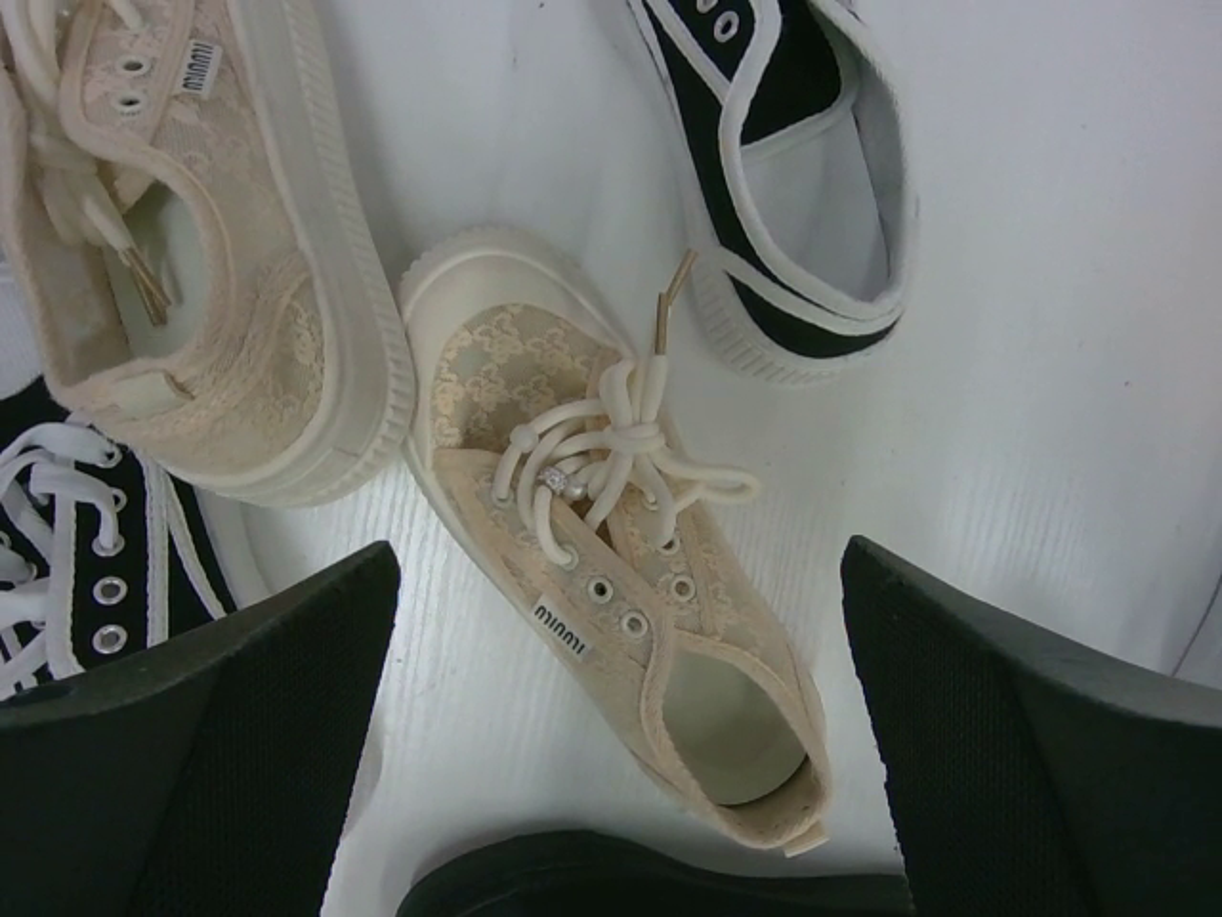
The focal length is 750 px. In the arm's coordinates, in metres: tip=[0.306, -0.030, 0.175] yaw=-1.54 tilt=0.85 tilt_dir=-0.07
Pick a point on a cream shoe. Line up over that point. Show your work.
Cream shoe: pixel (611, 591)
Going straight down, the gripper lands at: (583, 506)
Offset right in the picture ≈ 0.009 m
Offset up in the picture ≈ -0.027 m
Picture right, in the arm's axes = (cos(yaw), sin(yaw)) = (cos(-1.54), sin(-1.54)) = (0.031, -1.000)
Picture up, in the arm's axes = (-sin(yaw), cos(yaw)) = (1.000, 0.031)
Move = offset right · picture right + offset up · picture up = 0.009 · (0.031, -1.000) + (-0.027) · (1.000, 0.031) = (-0.027, -0.010) m
New position = tip + move = (0.306, -0.030) + (-0.027, -0.010) = (0.279, -0.040) m
Length of the move = √((-0.027)² + (-0.010)²) = 0.029 m
Lined up before moving (within 0.02 m)? 0.029 ≥ 0.02, so no
